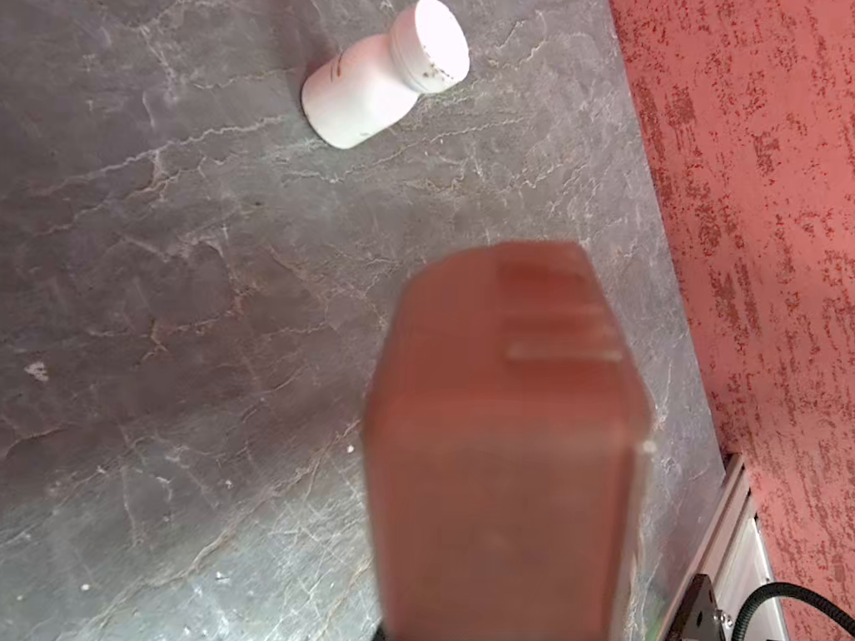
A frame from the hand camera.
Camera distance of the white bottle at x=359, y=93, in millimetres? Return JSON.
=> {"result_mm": 234}
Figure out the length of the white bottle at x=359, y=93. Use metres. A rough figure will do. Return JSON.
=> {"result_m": 0.08}
